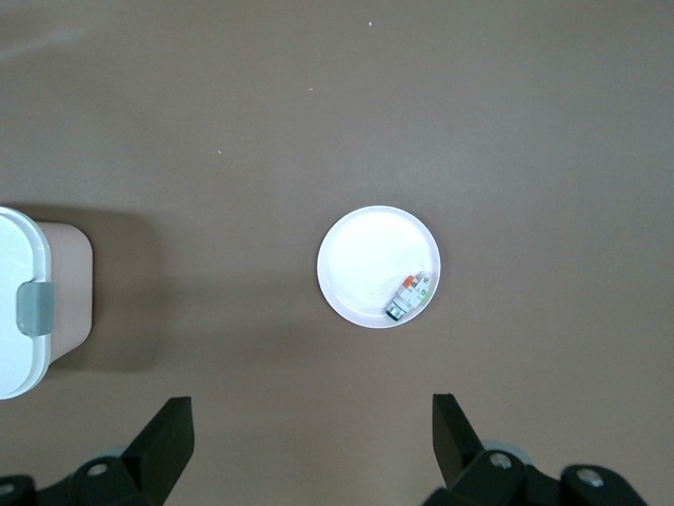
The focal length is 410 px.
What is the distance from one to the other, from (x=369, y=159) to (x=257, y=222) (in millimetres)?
195

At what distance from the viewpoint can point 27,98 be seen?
62.0 cm

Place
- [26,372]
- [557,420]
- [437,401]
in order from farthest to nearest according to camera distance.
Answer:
[557,420], [26,372], [437,401]

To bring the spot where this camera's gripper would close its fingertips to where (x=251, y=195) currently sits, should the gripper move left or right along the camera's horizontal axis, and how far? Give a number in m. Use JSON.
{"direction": "left", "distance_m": 0.124}

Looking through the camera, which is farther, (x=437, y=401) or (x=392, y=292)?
(x=392, y=292)

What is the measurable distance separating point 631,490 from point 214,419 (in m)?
0.66

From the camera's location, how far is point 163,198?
62.8 cm

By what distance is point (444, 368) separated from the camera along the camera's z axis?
0.64m

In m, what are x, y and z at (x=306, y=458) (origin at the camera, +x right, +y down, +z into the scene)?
(-0.053, 0.330, 0.659)

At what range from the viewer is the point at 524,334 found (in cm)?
63.1

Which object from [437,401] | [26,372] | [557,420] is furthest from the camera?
[557,420]

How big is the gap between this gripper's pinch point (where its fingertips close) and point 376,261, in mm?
469

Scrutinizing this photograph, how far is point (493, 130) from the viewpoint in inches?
23.83

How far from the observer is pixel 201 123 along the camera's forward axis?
616 millimetres

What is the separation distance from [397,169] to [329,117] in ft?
0.42

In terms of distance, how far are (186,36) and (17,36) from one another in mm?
258

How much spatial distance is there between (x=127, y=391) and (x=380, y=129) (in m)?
0.58

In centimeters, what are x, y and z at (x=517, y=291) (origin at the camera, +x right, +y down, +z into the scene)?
(27.4, 5.7, 62.6)

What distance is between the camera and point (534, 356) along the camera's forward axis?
634 mm

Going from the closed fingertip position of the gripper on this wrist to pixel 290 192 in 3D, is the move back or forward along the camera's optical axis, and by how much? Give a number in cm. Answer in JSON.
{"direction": "forward", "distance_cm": 45.8}

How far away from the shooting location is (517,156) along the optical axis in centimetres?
60.8

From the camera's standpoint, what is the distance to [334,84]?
23.84 inches

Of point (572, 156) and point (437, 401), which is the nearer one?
point (437, 401)

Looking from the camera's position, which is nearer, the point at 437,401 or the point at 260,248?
the point at 437,401

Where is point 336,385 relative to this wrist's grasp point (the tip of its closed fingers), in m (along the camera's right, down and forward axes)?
(0.006, 0.147, 0.483)

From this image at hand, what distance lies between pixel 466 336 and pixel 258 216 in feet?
1.22

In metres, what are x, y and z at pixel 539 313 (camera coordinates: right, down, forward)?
(0.310, 0.091, 0.628)
